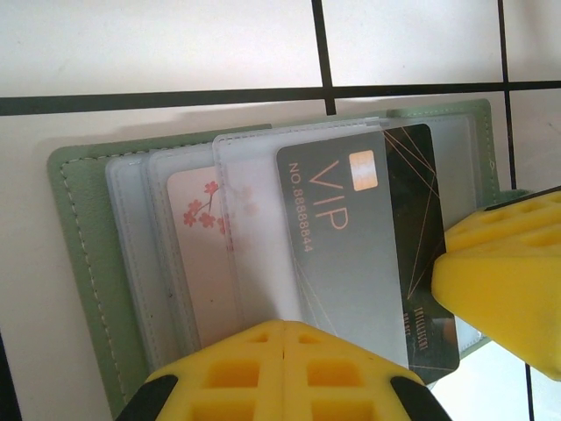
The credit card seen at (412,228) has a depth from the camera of 112 millimeters.
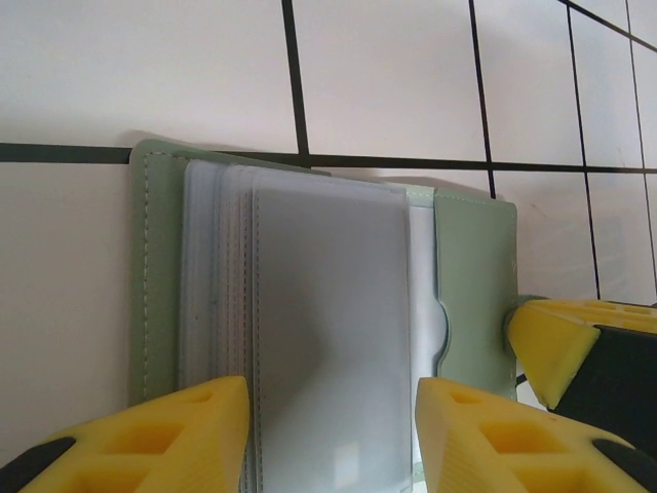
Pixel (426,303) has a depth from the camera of 151 millimeters.
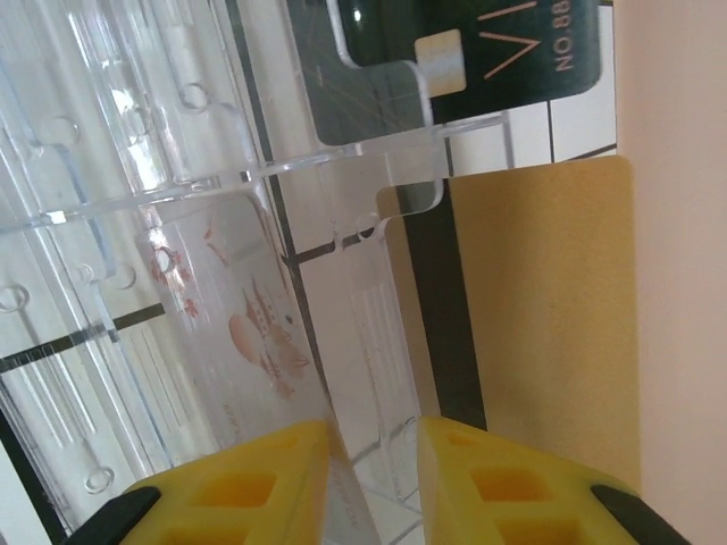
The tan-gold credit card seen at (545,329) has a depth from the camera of 98 millimeters.
